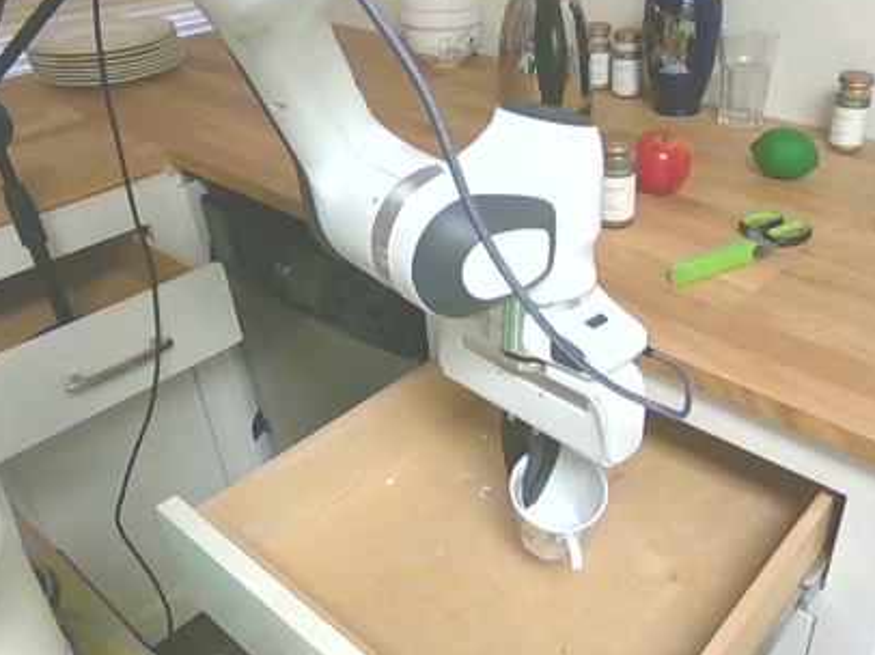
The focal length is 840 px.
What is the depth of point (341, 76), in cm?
54.8
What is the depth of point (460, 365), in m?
0.720
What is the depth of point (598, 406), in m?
0.613
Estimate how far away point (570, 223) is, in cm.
58.2
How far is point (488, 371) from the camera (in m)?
0.696
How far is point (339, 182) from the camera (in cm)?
57.6
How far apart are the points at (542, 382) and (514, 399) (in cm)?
3.8
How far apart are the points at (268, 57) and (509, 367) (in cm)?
30.2
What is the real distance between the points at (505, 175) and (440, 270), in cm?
7.8
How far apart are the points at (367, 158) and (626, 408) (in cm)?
25.7
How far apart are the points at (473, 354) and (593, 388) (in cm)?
13.9
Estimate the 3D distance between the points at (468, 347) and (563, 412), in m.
0.108
